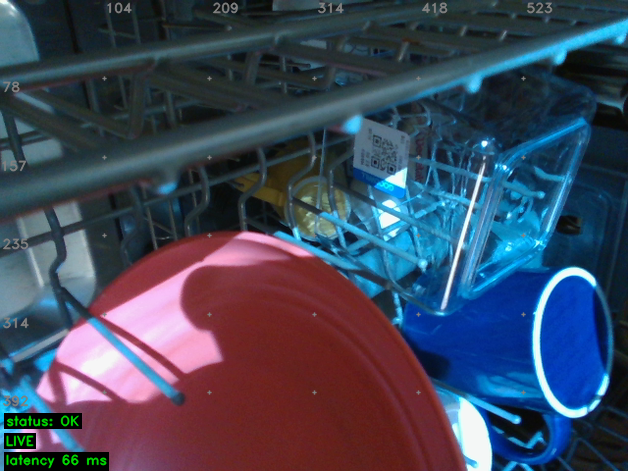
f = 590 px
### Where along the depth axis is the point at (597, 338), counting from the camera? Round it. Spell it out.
thirty-four centimetres

